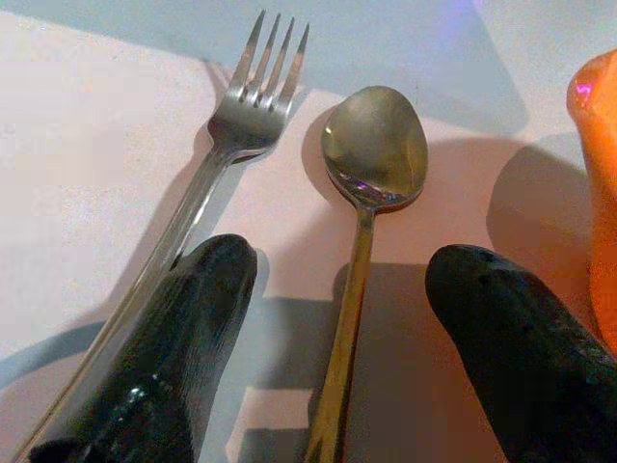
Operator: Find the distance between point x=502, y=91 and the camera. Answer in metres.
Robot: around 0.191 metres
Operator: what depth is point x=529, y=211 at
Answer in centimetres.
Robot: around 13.9 centimetres
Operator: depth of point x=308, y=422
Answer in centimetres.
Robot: around 8.7 centimetres
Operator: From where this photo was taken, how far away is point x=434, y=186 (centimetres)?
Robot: around 13.6 centimetres
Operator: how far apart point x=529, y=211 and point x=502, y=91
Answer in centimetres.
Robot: around 8.2 centimetres
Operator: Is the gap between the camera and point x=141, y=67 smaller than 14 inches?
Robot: yep
